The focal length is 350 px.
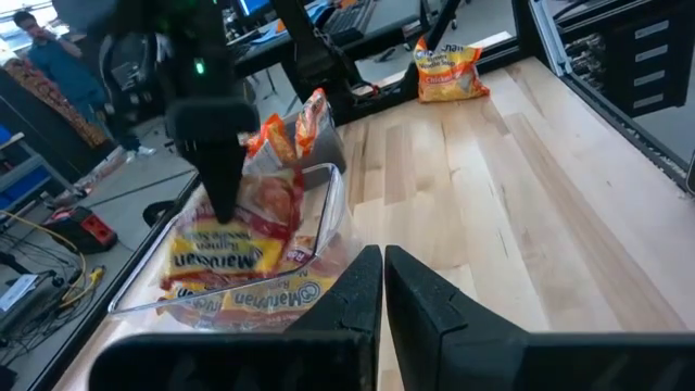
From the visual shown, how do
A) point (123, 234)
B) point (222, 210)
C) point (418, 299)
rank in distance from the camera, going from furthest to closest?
point (123, 234)
point (222, 210)
point (418, 299)

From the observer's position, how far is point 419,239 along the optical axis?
15.02 inches

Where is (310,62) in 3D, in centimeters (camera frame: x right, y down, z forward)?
(-7.2, -24.2, 62.2)

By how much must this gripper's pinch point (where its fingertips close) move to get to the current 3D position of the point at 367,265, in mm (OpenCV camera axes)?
(-6, -2, -20)

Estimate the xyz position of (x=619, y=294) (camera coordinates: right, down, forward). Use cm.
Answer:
(19.7, 7.0, 25.5)

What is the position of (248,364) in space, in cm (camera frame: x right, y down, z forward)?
(-1.0, 1.7, 3.6)

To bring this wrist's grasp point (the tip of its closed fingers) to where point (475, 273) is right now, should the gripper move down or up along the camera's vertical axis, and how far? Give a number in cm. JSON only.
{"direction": "down", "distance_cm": 4.9}

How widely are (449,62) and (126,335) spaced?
619 millimetres

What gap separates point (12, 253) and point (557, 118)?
4.127 meters

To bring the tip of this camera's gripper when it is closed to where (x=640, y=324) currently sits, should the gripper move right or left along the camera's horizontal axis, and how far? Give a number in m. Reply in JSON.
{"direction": "right", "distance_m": 0.186}

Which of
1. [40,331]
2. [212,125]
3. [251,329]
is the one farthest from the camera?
[40,331]

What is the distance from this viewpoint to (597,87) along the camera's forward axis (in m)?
0.617

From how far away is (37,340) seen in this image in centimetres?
227.1

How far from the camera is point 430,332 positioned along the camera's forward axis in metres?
0.063

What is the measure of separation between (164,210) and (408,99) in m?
0.533

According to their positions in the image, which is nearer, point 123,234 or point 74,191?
point 123,234

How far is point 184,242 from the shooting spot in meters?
0.330

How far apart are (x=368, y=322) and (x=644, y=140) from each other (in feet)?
1.404

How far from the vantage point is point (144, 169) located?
4.420m

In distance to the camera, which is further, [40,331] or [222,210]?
[40,331]

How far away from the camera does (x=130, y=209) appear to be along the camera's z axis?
3458mm

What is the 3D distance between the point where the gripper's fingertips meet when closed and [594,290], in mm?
239

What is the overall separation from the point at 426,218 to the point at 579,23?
0.459 meters

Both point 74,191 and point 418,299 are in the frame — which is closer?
point 418,299

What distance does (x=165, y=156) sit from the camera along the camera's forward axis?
4500 millimetres

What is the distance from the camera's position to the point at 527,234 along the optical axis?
0.330 meters

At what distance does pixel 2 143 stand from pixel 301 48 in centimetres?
482.4
